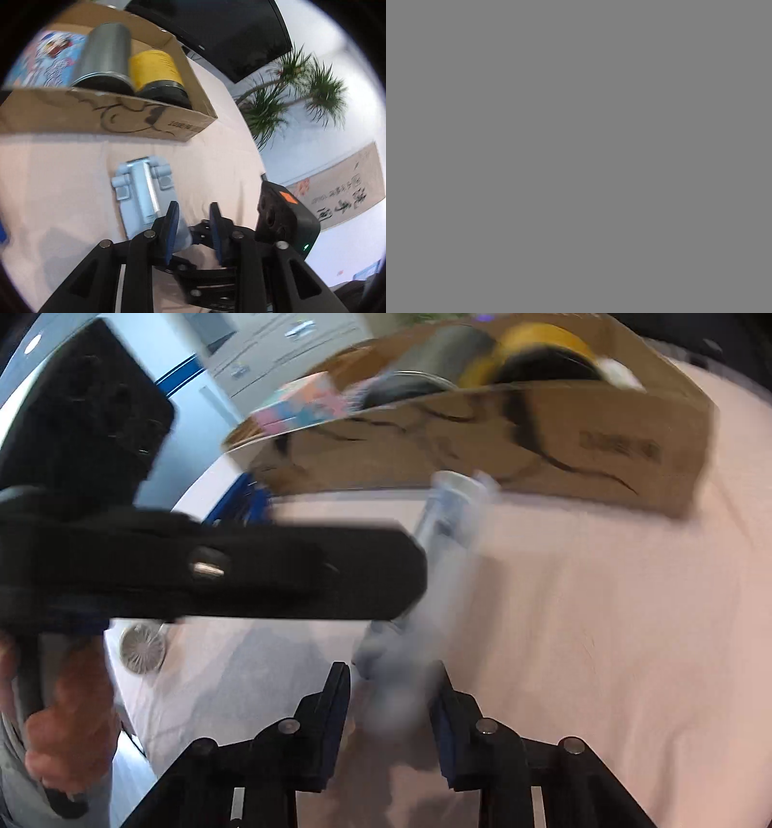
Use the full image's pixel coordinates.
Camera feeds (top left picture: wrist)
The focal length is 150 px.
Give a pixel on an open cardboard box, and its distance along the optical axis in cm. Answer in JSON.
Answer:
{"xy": [154, 120], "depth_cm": 16.8}

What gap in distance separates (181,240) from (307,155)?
1561 mm

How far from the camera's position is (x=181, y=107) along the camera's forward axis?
0.176 meters

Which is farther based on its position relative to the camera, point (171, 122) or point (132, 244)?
point (171, 122)

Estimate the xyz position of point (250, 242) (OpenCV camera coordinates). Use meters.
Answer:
(0.031, 0.042, 0.067)

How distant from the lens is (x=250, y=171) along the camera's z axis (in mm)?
481

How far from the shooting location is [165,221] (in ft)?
0.301

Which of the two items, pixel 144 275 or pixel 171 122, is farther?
pixel 171 122

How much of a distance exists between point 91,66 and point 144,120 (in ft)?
0.294

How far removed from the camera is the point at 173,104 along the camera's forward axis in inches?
6.62

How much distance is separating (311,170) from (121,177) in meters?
1.614

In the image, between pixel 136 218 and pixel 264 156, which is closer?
pixel 136 218

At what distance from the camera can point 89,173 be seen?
0.424ft

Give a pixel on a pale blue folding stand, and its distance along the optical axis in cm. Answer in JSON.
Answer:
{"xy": [142, 192], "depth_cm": 14.0}

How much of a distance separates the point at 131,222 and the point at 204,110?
208 millimetres

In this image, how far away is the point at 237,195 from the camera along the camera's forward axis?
13.27 inches

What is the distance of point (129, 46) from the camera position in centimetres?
13.2

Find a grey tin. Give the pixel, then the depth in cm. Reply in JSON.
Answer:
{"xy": [106, 57], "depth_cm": 10.0}

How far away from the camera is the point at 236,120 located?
0.618 metres

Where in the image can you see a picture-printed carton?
(46,60)

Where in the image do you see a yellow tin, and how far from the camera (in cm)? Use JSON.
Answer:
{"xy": [157, 70], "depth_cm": 15.1}

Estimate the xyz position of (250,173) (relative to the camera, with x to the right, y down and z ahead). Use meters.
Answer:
(0.193, 0.032, 0.471)
